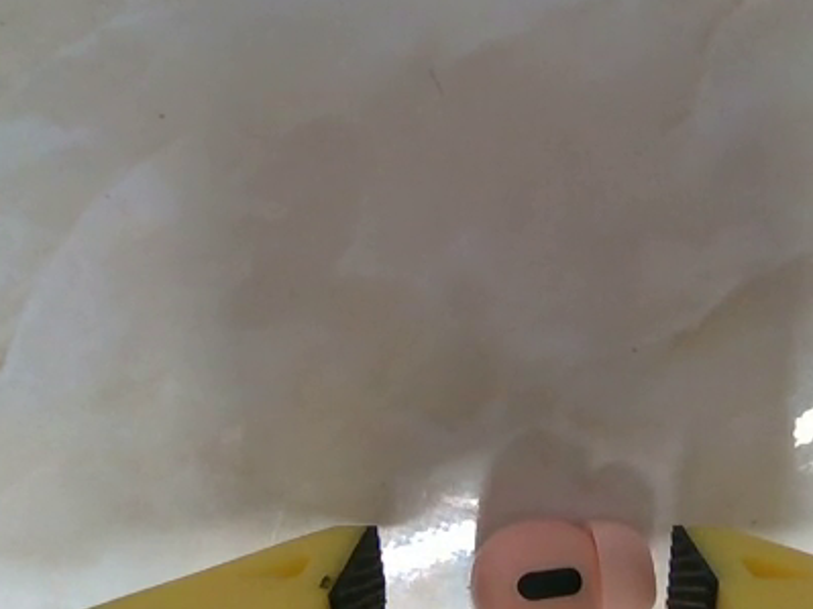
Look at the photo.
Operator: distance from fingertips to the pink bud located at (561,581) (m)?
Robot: 0.005 meters.
